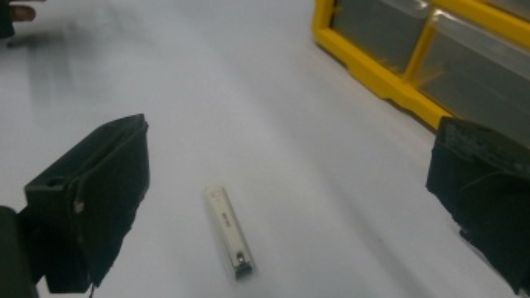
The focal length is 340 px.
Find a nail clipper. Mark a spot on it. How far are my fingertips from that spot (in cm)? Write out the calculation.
Where the fingertips would meet: at (280, 132), depth ≈ 11.2 cm
Nail clipper: at (228, 231), depth ≈ 22.2 cm
Forward = object depth - fingertip depth = 22.2 - 11.2 = 11.0 cm
Right of the fingertips ≈ -2.6 cm
Down from the fingertips ≈ 7.2 cm
Distance = √(forward² + right² + down²) = √(11.0² + (-2.6)² + 7.2²) = 13.4 cm
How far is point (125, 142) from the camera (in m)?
0.078
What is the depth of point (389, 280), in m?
0.214
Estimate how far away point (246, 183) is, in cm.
26.3
